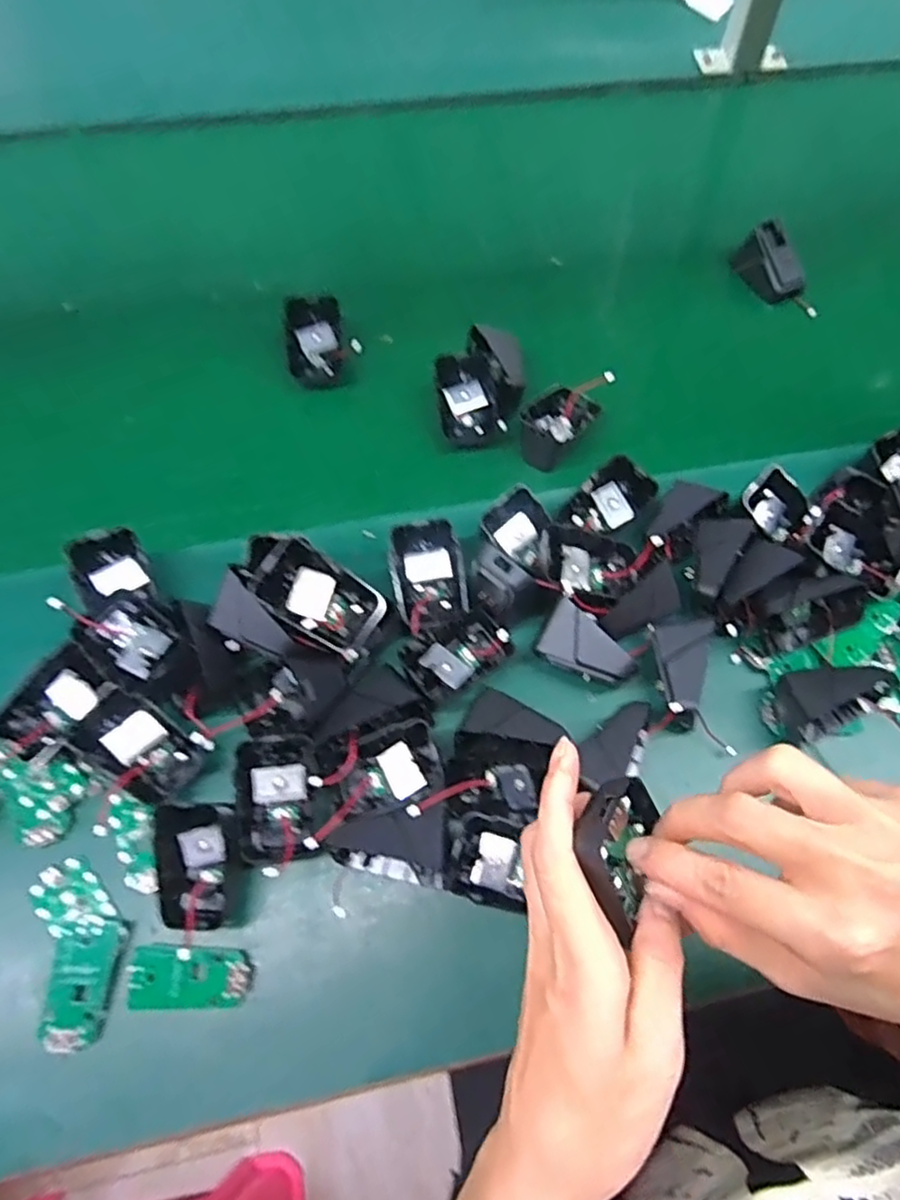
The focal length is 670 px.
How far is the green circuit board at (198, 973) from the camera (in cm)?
36.2
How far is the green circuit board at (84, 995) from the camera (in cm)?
35.8
